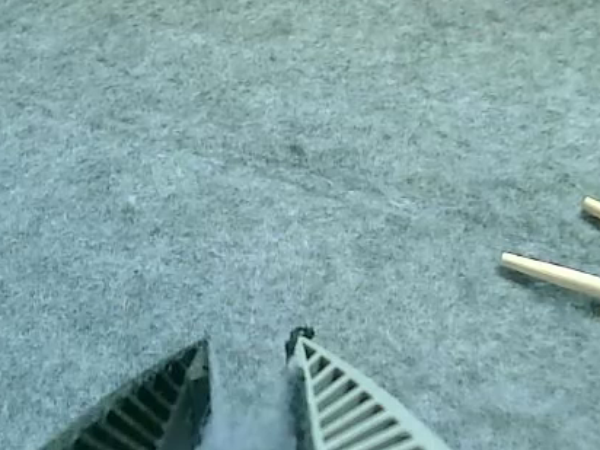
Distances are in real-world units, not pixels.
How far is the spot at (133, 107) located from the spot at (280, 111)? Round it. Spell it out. Six centimetres.
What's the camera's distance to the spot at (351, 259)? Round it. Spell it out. Twenty-one centimetres.
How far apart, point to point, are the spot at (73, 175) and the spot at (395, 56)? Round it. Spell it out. Thirteen centimetres.
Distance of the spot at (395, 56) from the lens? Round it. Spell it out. Twenty-five centimetres.
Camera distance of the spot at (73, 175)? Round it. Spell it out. Twenty-four centimetres.
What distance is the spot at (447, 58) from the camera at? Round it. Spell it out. Twenty-five centimetres.
